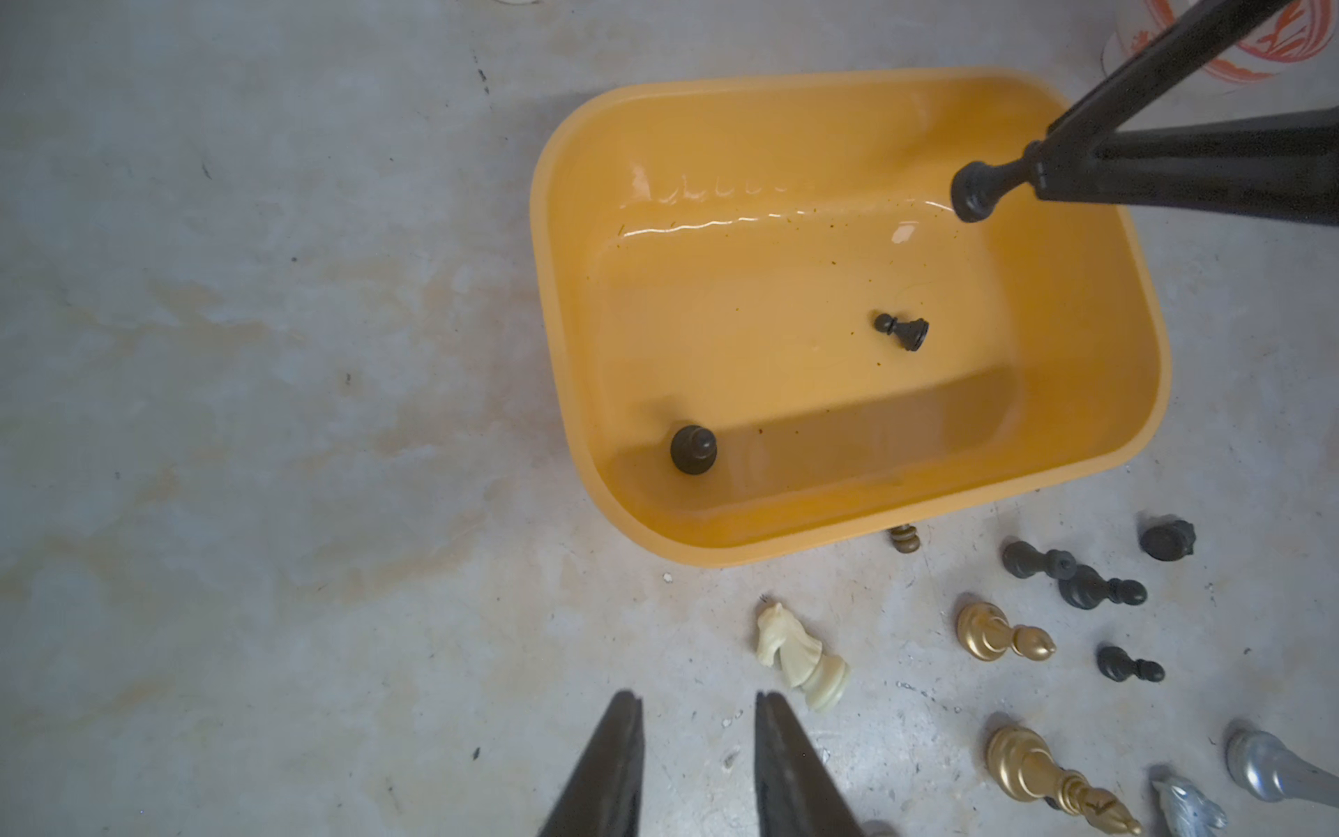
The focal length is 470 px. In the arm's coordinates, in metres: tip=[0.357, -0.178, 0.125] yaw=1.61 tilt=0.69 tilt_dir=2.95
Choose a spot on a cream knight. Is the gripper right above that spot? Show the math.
Cream knight: at (800, 655)
Where the gripper would land: (636, 617)
Gap right in the picture ≈ 0.068 m
Gap up in the picture ≈ -0.015 m
Picture right, in the arm's axes = (cos(yaw), sin(yaw)) = (cos(1.61), sin(1.61)) = (-0.039, 0.999)
Picture up, in the arm's axes = (-sin(yaw), cos(yaw)) = (-0.999, -0.039)
Move = gap right * picture right + gap up * picture up = 0.068 * (-0.039, 0.999) + (-0.015) * (-0.999, -0.039) = (0.012, 0.069) m
Goal = tip + move = (0.357, -0.178) + (0.012, 0.069) = (0.369, -0.109) m
Length of the move = sqrt(0.012^2 + 0.069^2) = 0.070 m
Lined up (within 0.02 m)? 0.070 >= 0.02, so no
